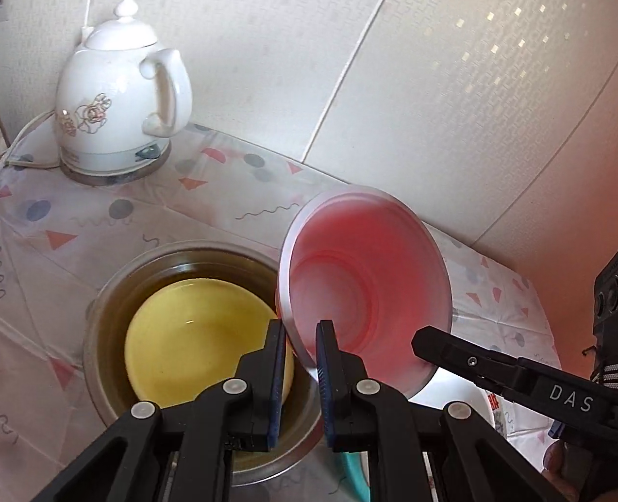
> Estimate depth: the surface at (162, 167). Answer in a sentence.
The surface at (162, 167) sits 32.1 cm from the camera.
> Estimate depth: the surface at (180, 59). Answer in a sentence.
The surface at (180, 59) sits 20.5 cm from the camera.
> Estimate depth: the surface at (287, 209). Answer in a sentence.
The surface at (287, 209) sits 36.1 cm from the camera.
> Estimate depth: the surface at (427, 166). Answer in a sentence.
The surface at (427, 166) sits 43.6 cm from the camera.
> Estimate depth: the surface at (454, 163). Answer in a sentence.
The surface at (454, 163) sits 42.5 cm from the camera.
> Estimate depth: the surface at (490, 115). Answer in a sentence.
The surface at (490, 115) sits 35.4 cm from the camera.
